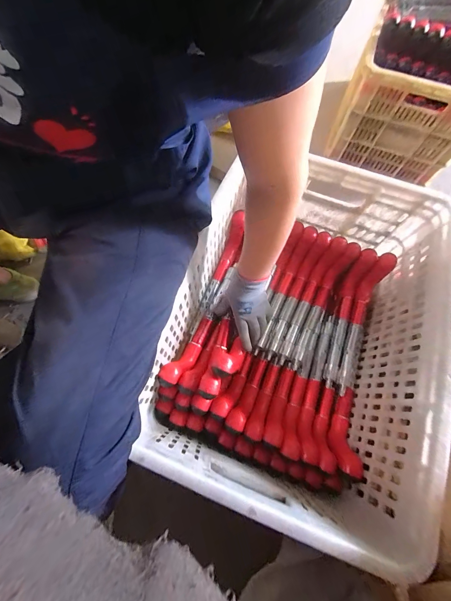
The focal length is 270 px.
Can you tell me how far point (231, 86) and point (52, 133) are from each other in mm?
140

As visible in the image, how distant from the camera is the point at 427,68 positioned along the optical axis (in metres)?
0.719

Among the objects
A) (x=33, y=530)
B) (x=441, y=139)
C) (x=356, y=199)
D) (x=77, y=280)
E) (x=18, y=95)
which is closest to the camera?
(x=33, y=530)

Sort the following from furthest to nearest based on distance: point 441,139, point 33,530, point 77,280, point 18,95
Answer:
1. point 441,139
2. point 77,280
3. point 18,95
4. point 33,530

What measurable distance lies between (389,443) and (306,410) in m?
0.165

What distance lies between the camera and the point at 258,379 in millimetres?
600

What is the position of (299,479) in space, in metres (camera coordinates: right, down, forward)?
(0.134, 0.331, 0.513)

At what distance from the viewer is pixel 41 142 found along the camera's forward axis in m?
0.206

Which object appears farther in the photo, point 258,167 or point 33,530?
point 258,167

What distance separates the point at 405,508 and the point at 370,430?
0.484 feet

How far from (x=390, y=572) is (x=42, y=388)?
1.408 feet

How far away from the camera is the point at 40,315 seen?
279mm

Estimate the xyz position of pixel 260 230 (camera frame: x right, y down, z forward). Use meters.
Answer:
(0.047, -0.098, 0.374)

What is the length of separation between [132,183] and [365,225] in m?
0.535

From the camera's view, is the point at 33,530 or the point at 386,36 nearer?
the point at 33,530

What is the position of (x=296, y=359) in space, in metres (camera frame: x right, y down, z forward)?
(0.153, 0.129, 0.604)

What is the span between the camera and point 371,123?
0.800 metres

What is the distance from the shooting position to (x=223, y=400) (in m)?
0.520

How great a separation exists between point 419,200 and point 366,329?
296 mm

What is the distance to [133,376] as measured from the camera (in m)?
0.277

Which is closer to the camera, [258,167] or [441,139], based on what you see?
[258,167]

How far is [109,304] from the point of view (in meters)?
0.273

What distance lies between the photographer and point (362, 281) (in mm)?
669
